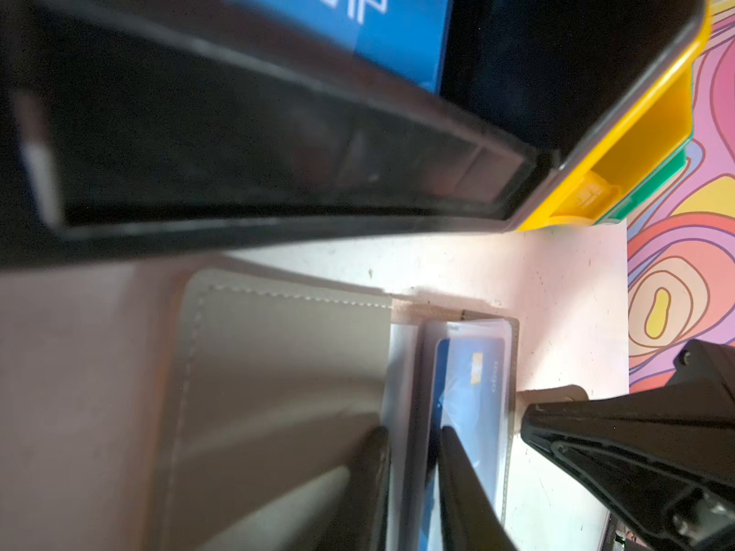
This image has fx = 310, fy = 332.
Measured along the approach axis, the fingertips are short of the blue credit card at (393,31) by 35 mm.
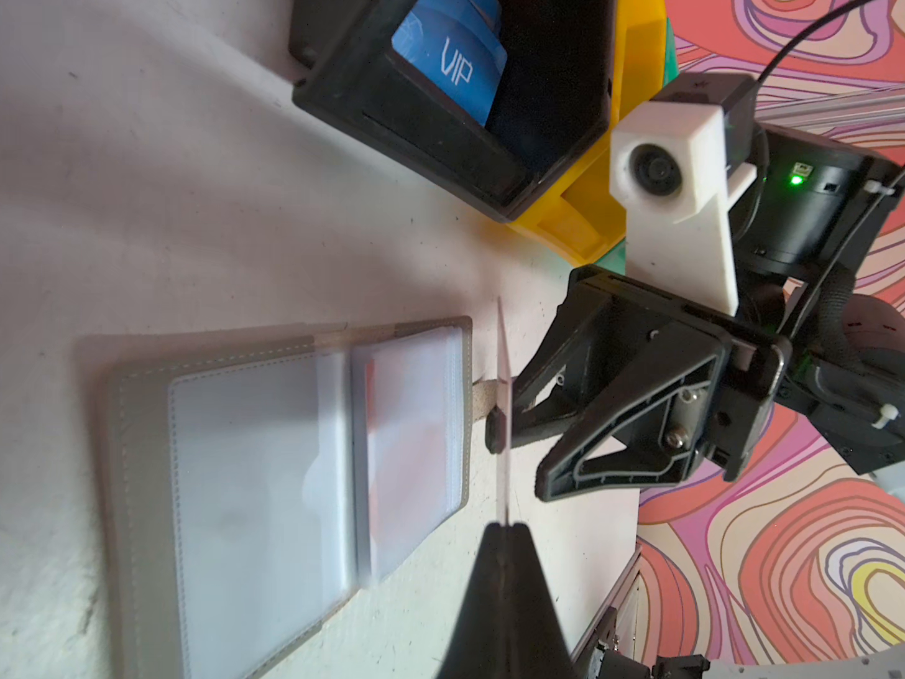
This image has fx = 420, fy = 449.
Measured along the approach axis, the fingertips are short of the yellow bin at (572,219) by 191 mm.
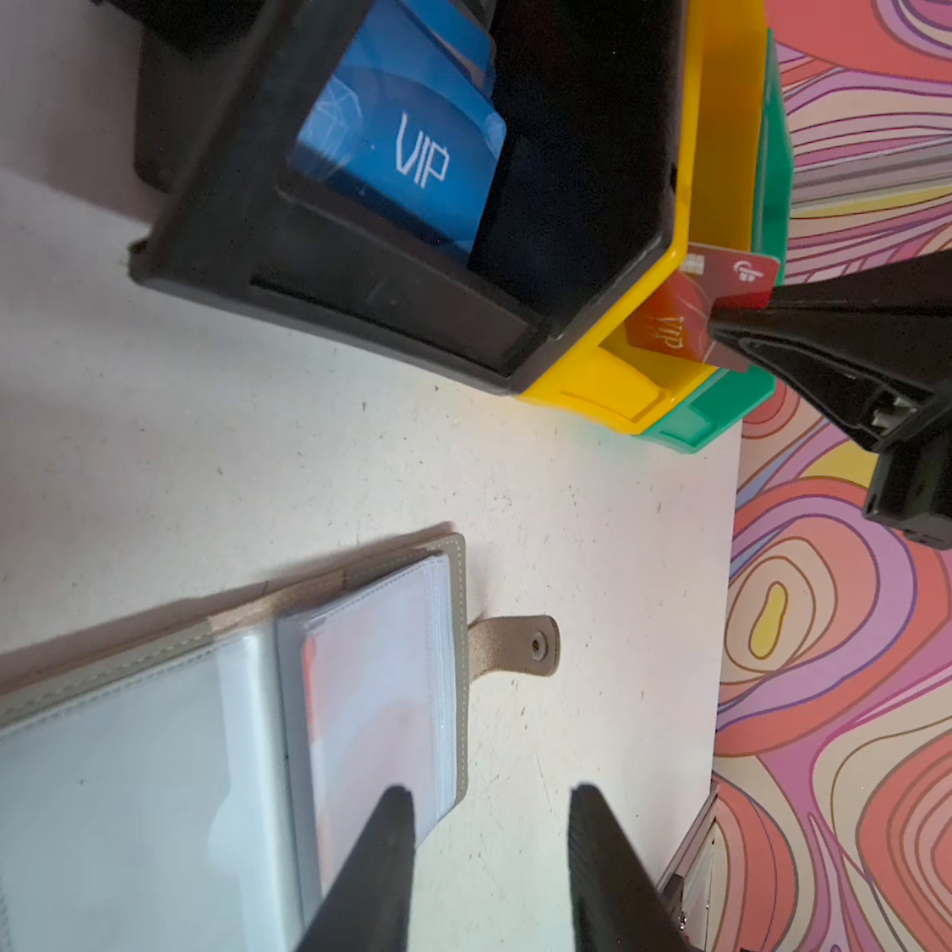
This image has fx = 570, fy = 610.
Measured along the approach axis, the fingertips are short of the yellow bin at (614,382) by 165 mm.
